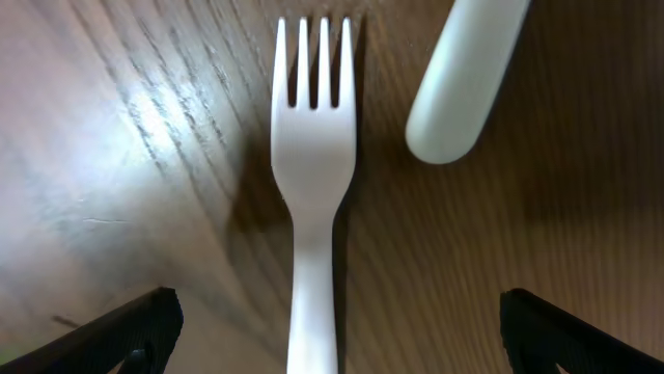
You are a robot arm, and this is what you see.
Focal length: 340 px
**What's the left-right separation from the fingertips to the fork? Reply in plain English.**
My estimate is 0.7 centimetres to the left.

**how far do I still have to push forward to be even with the fork
Reply in plain English.**
2.8 centimetres or so.

**Gripper needs to face the white handle. What's the shift across and up/down? Reply in plain English.**
Translate 3.9 centimetres to the right and 5.6 centimetres up.

**Is the gripper going to be short of the white handle even after moving 8 centimetres in the direction it points? (yes/no)**
no

